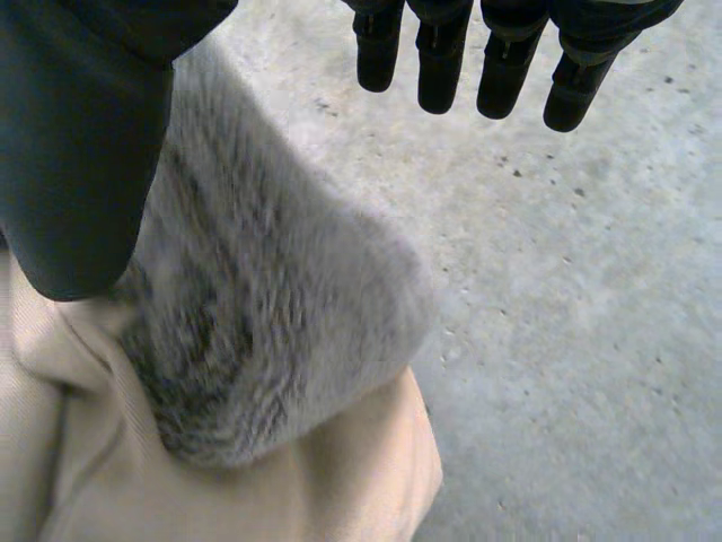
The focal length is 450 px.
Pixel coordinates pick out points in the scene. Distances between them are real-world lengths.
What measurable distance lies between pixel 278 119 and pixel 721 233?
1.769 ft

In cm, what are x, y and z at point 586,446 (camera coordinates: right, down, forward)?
(29.7, 23.2, 57.1)

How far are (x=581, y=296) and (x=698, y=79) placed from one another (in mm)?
262

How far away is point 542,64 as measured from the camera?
0.50 m

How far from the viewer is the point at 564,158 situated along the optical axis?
1.682ft

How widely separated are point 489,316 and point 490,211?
0.13 m

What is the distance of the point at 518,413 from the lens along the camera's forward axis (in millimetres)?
582

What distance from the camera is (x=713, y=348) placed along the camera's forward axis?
516 mm

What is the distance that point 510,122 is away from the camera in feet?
1.70

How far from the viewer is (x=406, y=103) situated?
0.54 meters

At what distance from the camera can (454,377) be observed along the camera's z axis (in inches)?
23.28

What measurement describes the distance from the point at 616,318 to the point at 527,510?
293mm

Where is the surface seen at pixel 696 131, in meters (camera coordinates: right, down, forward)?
(0.370, -0.148, 0.479)

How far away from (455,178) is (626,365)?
0.31 meters

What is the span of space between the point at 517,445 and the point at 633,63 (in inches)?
18.94

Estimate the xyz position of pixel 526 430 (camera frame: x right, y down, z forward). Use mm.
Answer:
(223, 216, 584)

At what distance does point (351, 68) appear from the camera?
0.54 meters

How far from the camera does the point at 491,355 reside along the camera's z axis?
0.57 meters
